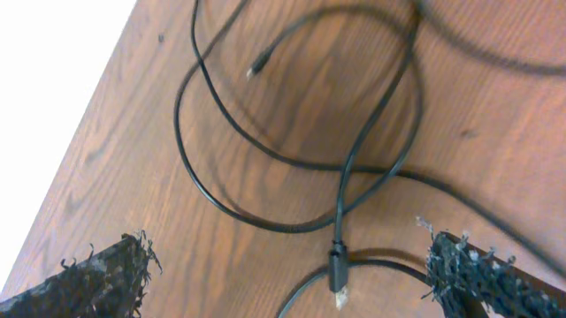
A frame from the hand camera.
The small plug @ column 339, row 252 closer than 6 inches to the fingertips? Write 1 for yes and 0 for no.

1

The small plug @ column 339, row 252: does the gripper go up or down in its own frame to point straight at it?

down

